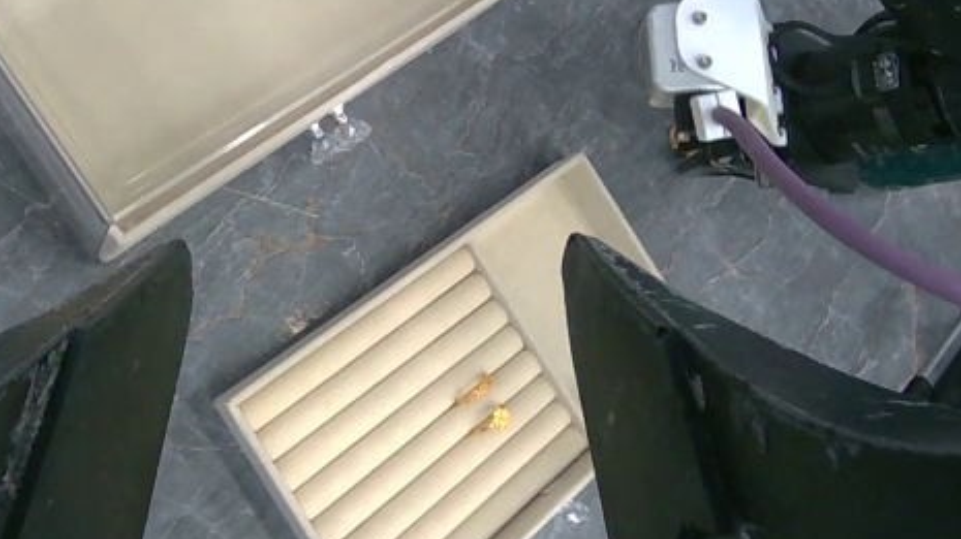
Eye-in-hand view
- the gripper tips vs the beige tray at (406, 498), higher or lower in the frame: Higher.
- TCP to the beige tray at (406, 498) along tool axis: 3.4 centimeters.
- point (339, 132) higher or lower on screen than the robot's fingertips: Higher.
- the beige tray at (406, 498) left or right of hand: Right.
